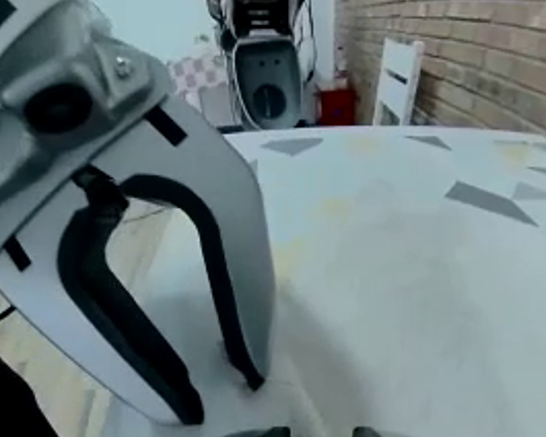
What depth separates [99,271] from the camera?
0.12 meters

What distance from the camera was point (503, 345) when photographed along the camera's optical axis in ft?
0.44

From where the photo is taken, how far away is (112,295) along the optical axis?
0.12m

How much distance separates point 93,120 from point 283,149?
318 millimetres

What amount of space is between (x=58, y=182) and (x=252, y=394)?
0.12 meters

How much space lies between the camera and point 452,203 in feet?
0.86

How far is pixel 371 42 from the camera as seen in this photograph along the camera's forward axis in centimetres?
146.6

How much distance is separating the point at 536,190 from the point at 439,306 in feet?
0.80

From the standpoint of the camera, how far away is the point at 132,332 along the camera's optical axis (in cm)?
11.0

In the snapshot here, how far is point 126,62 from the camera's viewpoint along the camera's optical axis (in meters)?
0.09

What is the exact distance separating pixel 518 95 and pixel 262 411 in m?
0.75

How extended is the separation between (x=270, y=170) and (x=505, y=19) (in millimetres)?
666

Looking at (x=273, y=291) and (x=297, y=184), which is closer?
(x=273, y=291)

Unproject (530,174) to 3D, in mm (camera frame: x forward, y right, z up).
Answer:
(317, 317, 70)

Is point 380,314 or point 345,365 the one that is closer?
point 345,365

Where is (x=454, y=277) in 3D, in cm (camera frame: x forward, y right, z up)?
(18.3, 12.0, -3.6)

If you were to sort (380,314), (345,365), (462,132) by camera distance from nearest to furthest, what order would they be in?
(345,365) → (380,314) → (462,132)

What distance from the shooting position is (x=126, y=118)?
101mm

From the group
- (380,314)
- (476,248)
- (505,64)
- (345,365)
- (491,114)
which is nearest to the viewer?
(345,365)

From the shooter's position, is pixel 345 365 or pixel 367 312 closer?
pixel 345 365

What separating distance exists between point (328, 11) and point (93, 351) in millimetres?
2764

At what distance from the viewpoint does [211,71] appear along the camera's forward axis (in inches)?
85.17

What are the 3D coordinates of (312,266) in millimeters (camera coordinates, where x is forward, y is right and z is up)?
(206, 26, -32)
